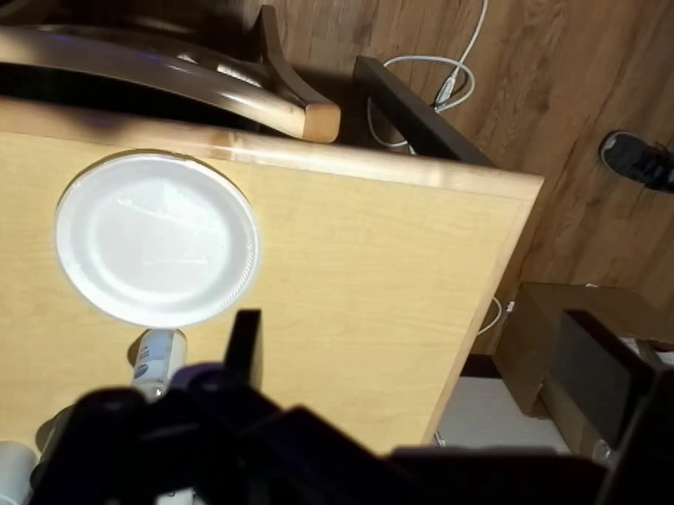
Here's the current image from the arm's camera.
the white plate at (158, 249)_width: 21.9 cm.
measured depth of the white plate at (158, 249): 61.5 cm.
